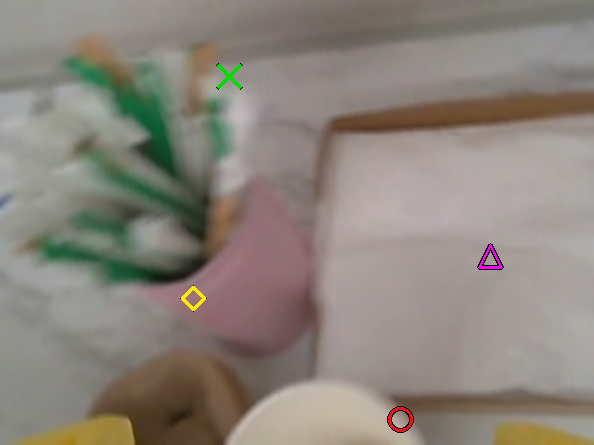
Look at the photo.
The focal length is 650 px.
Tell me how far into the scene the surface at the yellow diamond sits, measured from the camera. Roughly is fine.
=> 367 mm.
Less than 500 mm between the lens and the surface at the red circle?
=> Yes.
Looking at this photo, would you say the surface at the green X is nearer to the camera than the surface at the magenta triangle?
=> No.
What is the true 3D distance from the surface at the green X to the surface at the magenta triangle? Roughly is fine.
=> 319 mm.
